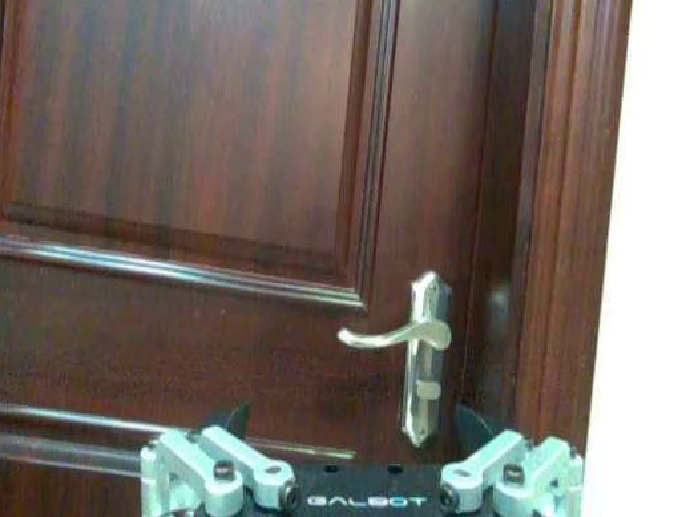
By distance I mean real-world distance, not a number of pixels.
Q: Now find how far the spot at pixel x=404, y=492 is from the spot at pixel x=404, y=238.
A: 356 millimeters.
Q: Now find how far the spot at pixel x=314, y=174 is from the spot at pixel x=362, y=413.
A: 212 millimeters.
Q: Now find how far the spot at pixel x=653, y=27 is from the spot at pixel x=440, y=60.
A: 200 millimeters.
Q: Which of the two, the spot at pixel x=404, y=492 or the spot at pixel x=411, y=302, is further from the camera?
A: The spot at pixel x=411, y=302.
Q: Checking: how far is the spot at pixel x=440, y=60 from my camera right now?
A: 504 millimeters.
